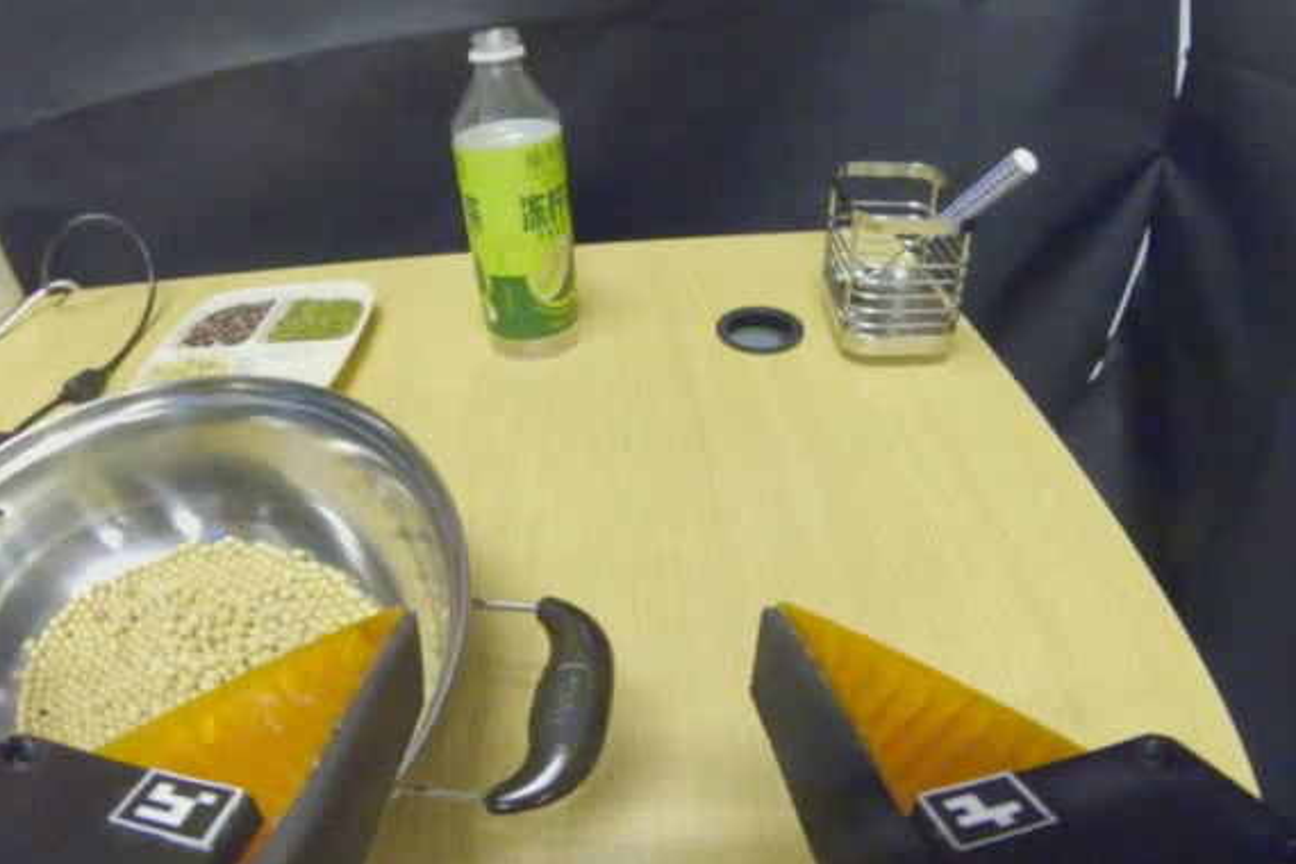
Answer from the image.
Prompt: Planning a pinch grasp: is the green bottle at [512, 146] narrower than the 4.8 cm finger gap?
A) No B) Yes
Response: A

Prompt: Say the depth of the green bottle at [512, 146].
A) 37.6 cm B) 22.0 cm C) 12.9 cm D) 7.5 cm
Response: A

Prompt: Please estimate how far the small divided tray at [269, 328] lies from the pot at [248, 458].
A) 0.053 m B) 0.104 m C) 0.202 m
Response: C

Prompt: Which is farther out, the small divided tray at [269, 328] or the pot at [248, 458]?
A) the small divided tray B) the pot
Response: A

